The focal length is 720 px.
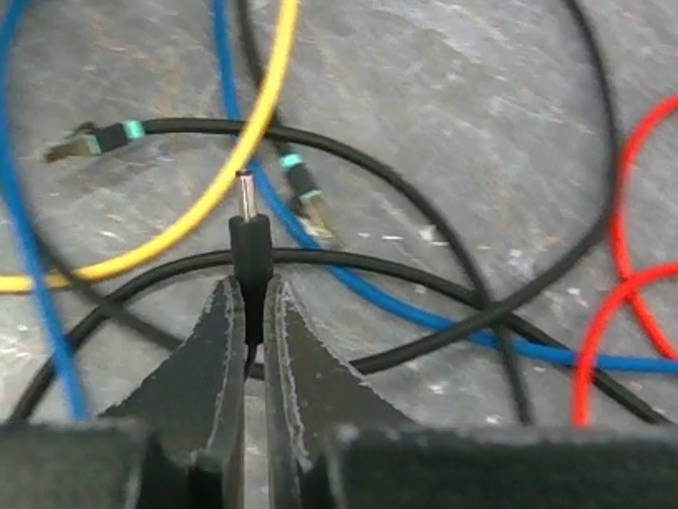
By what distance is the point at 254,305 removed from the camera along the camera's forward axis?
0.131m

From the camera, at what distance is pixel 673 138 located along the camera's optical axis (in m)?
0.390

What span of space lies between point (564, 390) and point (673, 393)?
0.171 ft

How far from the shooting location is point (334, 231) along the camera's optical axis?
317mm

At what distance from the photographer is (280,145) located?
0.323 metres

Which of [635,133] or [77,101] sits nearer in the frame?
[77,101]

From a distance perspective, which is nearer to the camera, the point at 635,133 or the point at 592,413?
the point at 592,413

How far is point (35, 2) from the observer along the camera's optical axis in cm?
32.3

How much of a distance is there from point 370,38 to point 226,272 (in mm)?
149

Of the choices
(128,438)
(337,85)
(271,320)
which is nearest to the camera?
(128,438)

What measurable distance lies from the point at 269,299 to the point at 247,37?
244 mm

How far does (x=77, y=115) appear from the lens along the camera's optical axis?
0.309 metres

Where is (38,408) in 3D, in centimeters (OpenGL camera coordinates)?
(-11.4, -5.8, -26.3)

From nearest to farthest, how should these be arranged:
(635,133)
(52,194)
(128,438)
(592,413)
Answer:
(128,438)
(52,194)
(592,413)
(635,133)

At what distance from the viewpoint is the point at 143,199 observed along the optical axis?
0.994ft

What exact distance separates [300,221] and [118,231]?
0.261ft

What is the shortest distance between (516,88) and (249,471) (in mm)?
318

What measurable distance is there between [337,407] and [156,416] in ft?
0.067

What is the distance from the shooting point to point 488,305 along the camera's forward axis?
315 mm

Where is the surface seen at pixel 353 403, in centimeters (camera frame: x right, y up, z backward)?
(0.1, -1.7, -8.5)

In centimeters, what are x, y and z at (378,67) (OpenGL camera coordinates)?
(1.9, 9.4, -35.9)

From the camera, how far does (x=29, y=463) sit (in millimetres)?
32

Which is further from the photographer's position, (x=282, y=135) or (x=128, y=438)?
(x=282, y=135)
